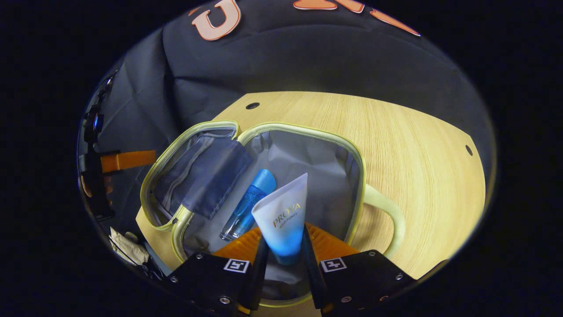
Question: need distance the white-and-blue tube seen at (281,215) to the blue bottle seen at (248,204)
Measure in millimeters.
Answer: 109

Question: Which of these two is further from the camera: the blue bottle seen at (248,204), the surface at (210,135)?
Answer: surface at (210,135)

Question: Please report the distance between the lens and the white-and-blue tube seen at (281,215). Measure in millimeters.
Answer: 100

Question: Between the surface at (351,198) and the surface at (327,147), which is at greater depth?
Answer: surface at (327,147)

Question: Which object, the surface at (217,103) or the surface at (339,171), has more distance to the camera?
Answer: surface at (217,103)

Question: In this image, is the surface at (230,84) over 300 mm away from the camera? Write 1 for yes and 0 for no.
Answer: 1

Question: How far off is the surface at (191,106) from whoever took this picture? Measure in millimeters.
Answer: 638

